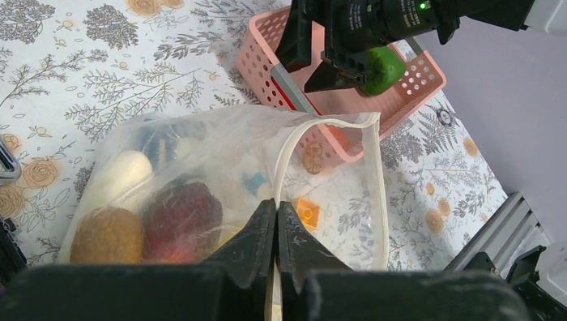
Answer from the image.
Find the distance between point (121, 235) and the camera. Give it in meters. I'd say 0.253 m.
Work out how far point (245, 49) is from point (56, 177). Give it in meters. Just about 0.250 m.
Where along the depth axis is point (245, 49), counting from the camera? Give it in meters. That's 0.429 m.
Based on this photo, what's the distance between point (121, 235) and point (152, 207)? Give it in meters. 0.042 m or so.
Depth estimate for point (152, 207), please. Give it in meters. The depth is 0.292 m.
